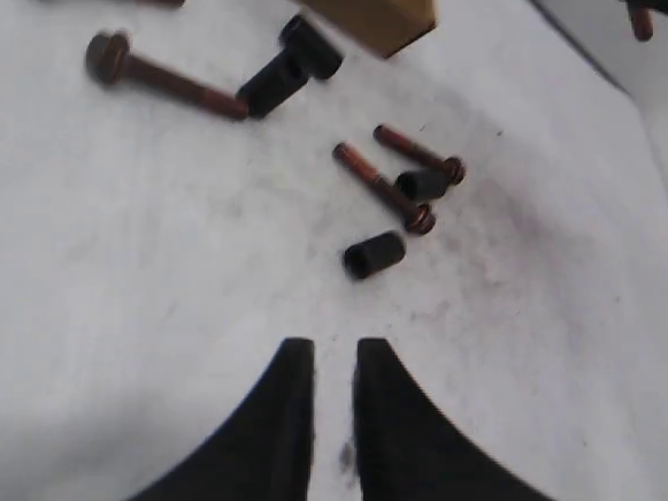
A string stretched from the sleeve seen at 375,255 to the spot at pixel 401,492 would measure 21.5 cm.
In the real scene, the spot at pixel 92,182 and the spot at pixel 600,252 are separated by 48.7 cm, point to point.
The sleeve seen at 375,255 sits 28.0 cm from the camera.
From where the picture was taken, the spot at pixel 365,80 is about 35.2 cm away.
